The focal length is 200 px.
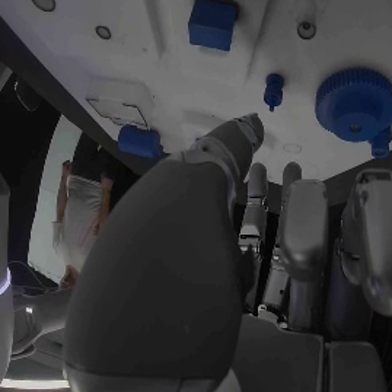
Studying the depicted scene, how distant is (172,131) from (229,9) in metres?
0.197

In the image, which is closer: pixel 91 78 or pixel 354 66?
pixel 354 66

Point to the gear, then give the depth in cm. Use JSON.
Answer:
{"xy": [354, 102], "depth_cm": 9.2}

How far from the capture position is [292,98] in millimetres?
136

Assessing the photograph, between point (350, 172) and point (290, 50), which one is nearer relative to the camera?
point (290, 50)

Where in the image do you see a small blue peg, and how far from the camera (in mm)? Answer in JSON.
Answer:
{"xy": [274, 88], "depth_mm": 122}

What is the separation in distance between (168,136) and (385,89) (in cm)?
26.1

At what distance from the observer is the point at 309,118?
14.9cm

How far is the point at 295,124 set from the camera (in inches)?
6.50

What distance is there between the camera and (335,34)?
0.074 meters

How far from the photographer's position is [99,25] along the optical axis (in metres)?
0.108

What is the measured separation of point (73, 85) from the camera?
20.9 centimetres

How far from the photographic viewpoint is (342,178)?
0.756ft

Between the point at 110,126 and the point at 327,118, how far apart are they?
308 millimetres

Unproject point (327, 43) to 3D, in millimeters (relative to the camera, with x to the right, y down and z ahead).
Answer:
(72, -70, 82)

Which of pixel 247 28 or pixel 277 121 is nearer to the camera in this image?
pixel 247 28

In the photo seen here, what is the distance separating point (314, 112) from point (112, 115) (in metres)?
0.214

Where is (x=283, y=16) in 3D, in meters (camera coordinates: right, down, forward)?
(0.045, -0.078, 0.081)

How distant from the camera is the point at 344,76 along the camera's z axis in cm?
9.1
